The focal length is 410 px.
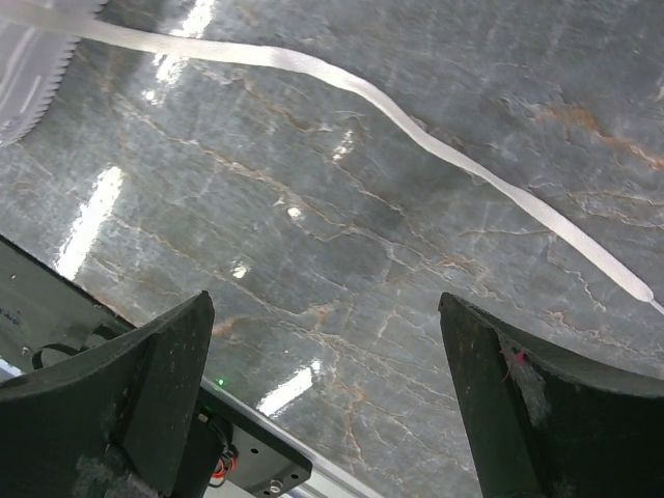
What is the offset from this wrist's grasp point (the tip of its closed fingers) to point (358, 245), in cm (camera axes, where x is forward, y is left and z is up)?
(7.2, -1.7, 2.3)

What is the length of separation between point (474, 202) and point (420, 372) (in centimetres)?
11.9

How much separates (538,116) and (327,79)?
94 millimetres

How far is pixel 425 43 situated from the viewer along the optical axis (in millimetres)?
168

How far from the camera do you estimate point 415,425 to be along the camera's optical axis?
284mm

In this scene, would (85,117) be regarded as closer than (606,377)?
No

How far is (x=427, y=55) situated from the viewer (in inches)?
6.70

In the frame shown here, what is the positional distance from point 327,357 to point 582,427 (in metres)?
0.21

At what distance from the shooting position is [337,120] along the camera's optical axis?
0.622 ft

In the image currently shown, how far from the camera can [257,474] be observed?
0.33m

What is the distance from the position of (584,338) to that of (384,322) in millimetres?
112

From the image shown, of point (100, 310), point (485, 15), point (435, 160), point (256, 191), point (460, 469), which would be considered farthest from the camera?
point (460, 469)

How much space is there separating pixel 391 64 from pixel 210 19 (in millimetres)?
82

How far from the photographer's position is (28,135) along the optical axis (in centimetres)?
22.0

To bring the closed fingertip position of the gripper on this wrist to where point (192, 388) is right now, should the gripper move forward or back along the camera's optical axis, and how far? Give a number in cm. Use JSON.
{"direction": "back", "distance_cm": 2.0}

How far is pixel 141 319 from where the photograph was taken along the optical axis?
27.7cm

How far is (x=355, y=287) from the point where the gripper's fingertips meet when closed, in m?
0.09

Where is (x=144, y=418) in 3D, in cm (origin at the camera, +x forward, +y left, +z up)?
(9.6, 4.4, -4.0)

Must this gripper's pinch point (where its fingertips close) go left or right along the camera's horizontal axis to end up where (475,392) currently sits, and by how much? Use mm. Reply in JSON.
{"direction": "right", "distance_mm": 43}

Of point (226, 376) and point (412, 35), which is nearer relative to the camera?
point (412, 35)

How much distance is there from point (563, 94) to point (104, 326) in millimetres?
306

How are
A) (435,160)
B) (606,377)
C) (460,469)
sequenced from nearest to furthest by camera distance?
(606,377) → (435,160) → (460,469)

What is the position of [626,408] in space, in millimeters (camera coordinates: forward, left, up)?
(57, -42, -22)

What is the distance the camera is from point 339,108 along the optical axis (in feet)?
0.61

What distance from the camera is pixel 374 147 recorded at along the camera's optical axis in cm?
19.3

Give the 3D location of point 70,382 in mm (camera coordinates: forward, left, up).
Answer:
(74, 48, -24)

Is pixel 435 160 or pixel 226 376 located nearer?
pixel 435 160
